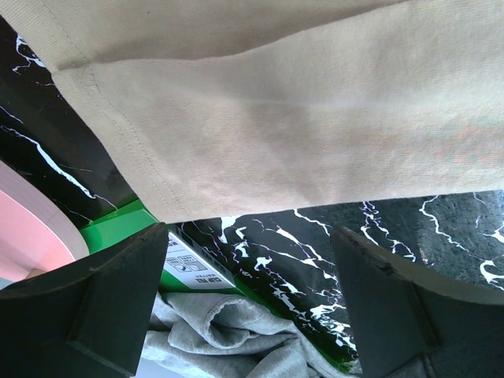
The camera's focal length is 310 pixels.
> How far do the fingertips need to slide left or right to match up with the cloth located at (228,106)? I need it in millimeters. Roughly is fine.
9mm to the left
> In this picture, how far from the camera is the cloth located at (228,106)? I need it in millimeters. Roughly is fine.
135mm
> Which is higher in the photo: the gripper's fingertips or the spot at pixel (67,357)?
the gripper's fingertips
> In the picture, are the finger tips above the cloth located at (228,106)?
no
